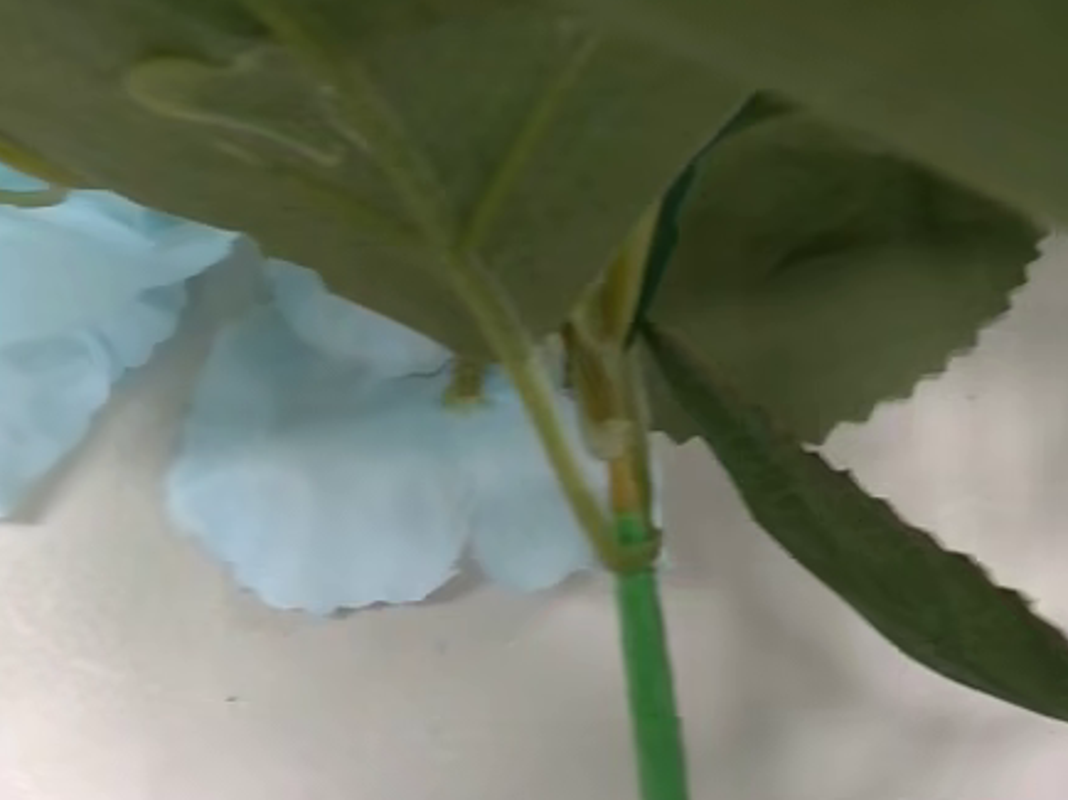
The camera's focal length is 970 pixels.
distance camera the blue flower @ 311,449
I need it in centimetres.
It's about 11.9 centimetres away.
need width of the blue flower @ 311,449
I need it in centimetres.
Looks like 3.4 centimetres.
